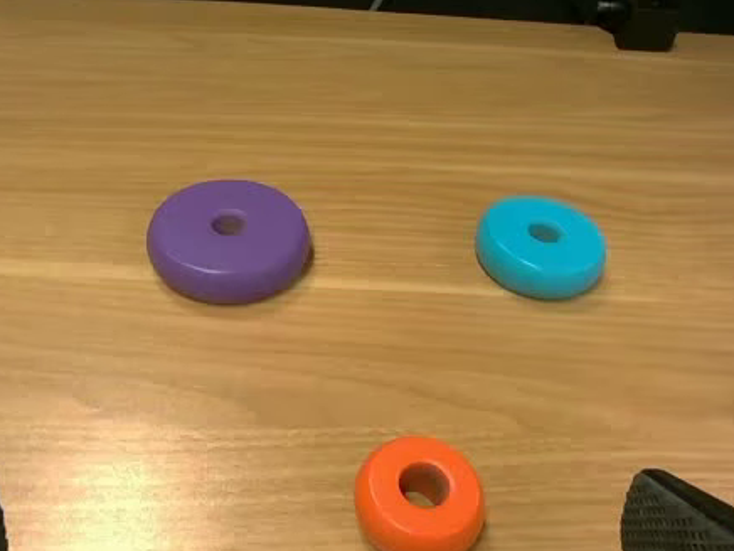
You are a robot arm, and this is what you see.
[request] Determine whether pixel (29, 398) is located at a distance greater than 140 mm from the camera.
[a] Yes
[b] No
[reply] a
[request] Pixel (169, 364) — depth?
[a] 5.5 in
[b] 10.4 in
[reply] b
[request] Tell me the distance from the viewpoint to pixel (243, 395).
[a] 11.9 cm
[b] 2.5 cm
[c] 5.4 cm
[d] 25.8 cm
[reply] d
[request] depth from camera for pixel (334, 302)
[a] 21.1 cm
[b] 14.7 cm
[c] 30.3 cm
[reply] c
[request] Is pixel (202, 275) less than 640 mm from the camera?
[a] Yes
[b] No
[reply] a
